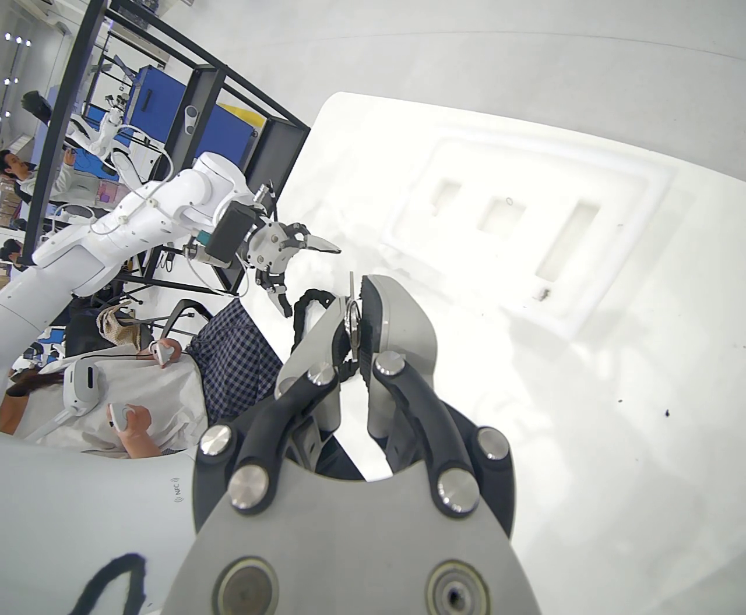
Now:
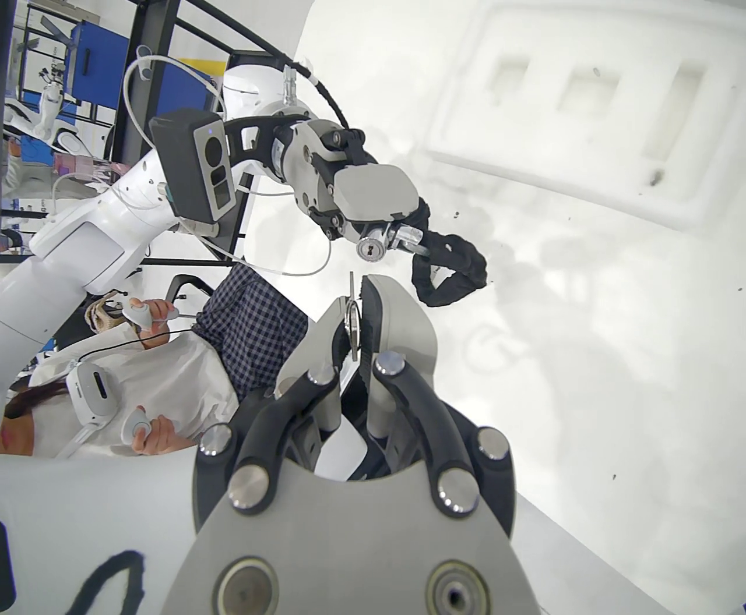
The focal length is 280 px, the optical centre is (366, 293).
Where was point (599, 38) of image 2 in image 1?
[516, 174]
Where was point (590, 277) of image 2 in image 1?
[493, 366]
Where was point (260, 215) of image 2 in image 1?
hidden
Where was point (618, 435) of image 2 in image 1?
hidden
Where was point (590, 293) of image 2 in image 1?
[492, 380]
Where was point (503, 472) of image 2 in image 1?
on the gripper
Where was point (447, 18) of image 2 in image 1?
[415, 138]
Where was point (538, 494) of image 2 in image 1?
hidden
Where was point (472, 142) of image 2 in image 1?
[414, 241]
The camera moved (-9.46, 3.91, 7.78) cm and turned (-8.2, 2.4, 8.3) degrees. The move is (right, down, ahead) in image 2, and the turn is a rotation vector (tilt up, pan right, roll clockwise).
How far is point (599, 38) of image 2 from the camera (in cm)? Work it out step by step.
Match in image 1: (516, 174)
Lens distortion: too large to triangulate
Depth ≈ 26.6 cm
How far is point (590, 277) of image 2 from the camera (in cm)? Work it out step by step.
Match in image 1: (493, 366)
Lens distortion: too large to triangulate
Depth ≈ 31.2 cm
